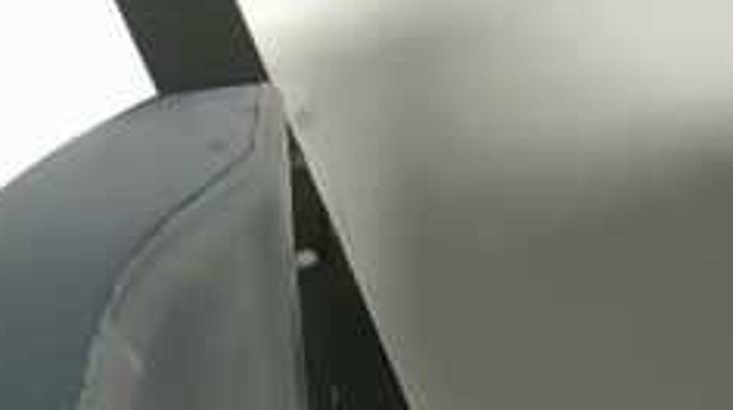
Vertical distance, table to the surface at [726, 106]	0.00 meters
